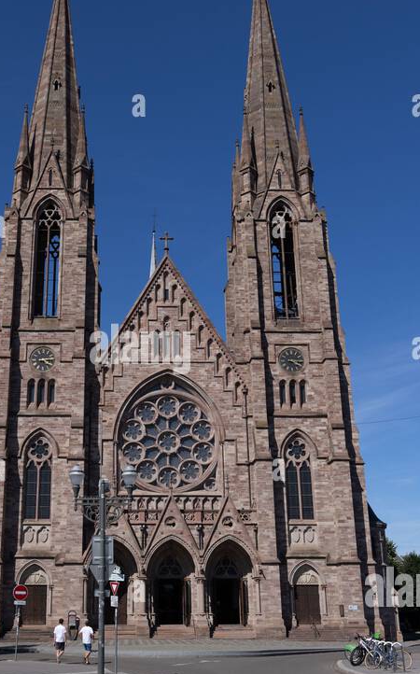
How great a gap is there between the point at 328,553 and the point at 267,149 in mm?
27937

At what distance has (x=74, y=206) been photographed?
4719cm

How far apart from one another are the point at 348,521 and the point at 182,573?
1003 cm

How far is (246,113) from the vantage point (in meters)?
55.4

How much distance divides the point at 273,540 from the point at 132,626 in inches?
362

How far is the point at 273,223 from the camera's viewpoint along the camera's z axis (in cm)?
5043

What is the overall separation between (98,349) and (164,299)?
588cm

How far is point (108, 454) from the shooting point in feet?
138

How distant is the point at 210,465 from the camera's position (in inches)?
1712

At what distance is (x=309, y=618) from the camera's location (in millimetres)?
40403

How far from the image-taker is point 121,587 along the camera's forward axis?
40.1 metres

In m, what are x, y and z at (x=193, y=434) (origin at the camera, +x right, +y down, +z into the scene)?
(-1.03, 6.00, 44.31)

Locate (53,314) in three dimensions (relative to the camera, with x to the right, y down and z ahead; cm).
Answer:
(-990, -144, 4541)

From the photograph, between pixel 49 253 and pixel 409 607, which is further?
pixel 409 607

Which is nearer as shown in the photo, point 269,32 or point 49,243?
point 49,243

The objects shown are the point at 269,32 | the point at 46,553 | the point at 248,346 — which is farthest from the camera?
the point at 269,32

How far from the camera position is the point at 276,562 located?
3997 centimetres

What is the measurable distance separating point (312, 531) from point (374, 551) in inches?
232

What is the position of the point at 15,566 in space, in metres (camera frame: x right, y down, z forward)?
(-10.58, 12.47, 37.96)

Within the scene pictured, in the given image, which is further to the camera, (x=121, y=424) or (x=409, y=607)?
(x=409, y=607)

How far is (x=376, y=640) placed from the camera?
24728 mm

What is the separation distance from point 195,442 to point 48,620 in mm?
13559

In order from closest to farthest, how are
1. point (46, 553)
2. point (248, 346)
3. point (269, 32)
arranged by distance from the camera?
point (46, 553) < point (248, 346) < point (269, 32)
